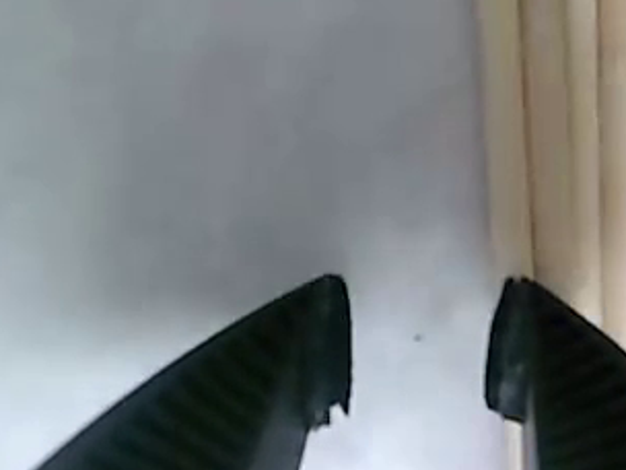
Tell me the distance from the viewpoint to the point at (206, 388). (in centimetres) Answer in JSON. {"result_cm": 11}
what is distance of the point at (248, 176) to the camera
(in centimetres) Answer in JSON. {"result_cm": 13}
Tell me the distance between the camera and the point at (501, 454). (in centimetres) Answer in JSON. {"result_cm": 16}
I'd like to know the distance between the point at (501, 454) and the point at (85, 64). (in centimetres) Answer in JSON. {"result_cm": 9}
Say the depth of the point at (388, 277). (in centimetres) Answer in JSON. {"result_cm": 14}
